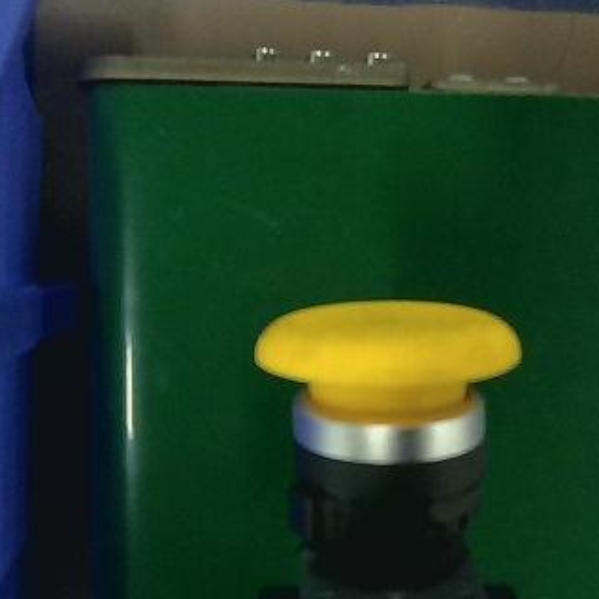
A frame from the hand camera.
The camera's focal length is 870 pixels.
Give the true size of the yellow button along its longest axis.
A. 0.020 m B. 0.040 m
B
